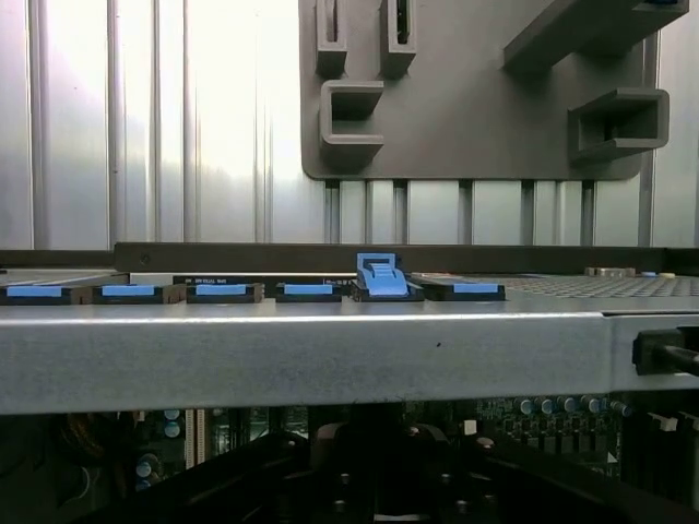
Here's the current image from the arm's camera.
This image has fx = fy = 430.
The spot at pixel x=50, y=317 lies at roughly 8.0cm from the camera.
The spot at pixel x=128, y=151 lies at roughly 24.0cm from the camera.
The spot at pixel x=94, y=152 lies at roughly 23.8cm from the camera.
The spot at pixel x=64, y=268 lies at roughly 23.6cm from the camera.
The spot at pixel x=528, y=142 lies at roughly 26.0cm from the camera.
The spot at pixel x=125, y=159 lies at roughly 24.0cm from the camera.
